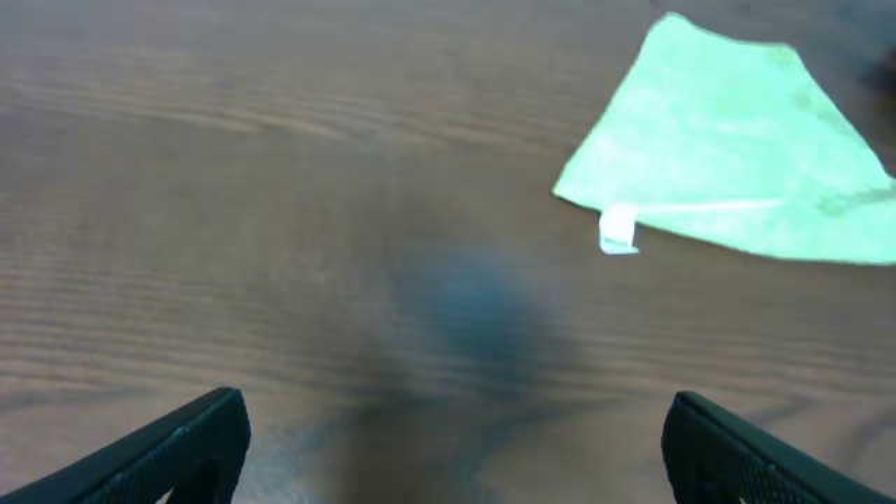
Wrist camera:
### How much do the fingers need to go left or right to get in line with the small white tag? Reply in plain English.
Roughly 4.7 inches to the right for the small white tag.

### The green cloth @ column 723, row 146 sits on which side of the fingers, left or right? Tell me briefly.
Right, that's it.

### would 16 inches of forward travel leave the gripper short of the small white tag
(yes/no)
No.

